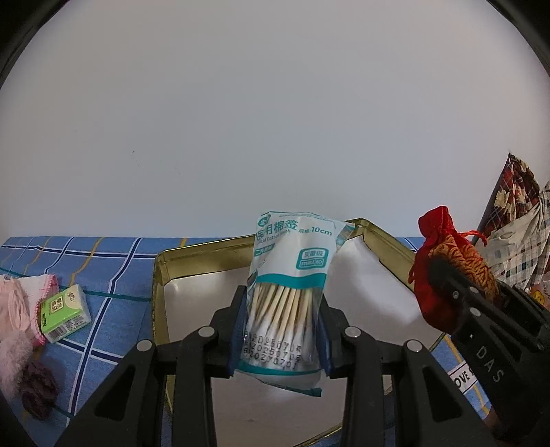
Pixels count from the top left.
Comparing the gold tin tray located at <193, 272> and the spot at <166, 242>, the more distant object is the spot at <166, 242>.
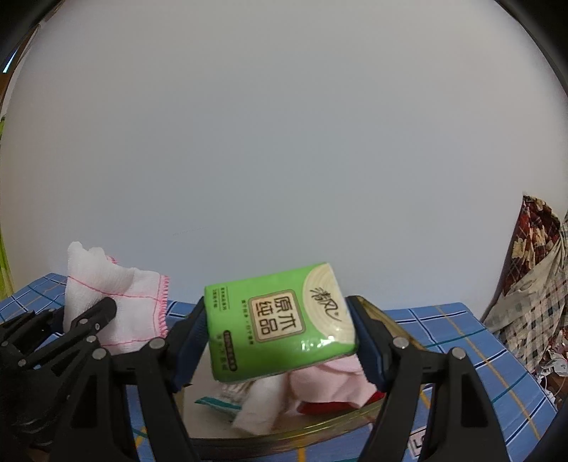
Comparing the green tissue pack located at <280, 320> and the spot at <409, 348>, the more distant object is the green tissue pack located at <280, 320>.
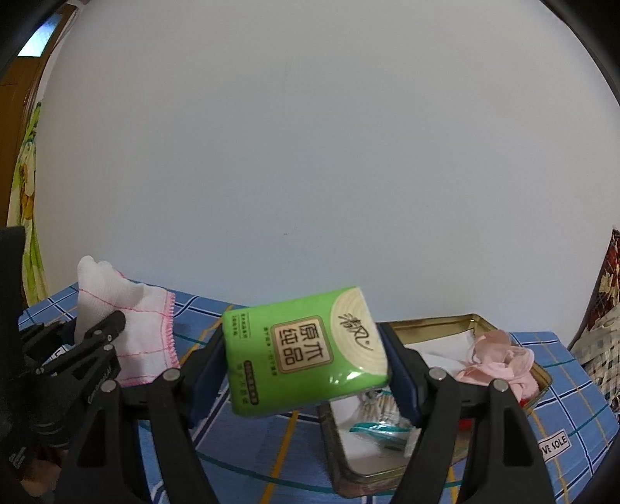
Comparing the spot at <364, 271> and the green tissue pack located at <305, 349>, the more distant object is the spot at <364, 271>.
